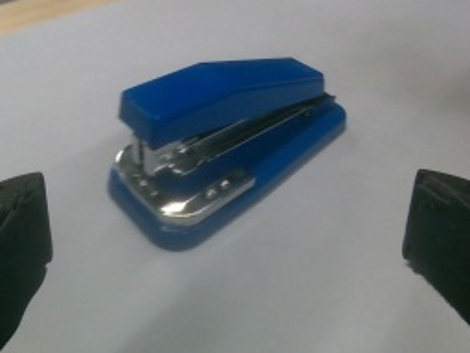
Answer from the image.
Looking at this picture, how long is the blue stapler at pixel (228,120), in cm? Reply in plain English. Answer: The span of the blue stapler at pixel (228,120) along its longest direction is 11.6 cm.
Let me know the depth of the blue stapler at pixel (228,120). Use cm. Reply in plain English. Answer: The camera depth at the blue stapler at pixel (228,120) is 16.5 cm.
